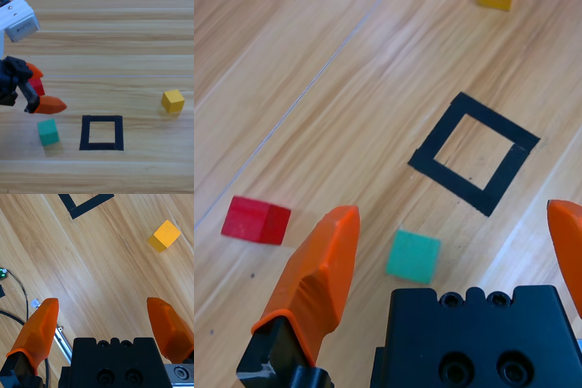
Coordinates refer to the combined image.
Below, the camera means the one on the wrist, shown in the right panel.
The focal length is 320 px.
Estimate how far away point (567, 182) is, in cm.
32.5
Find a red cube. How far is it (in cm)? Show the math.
Position in the image: (254, 220)
Edges: (251, 240), (261, 201)
Size in the image = √((261 − 251)² + (240 − 201)²) = 40 px
Actual size ≈ 3.8 cm
Distance = focal length × actual size / size in the image = 320 × 3.8 / 40 = 30.4 cm
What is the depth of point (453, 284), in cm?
31.2
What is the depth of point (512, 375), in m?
0.065
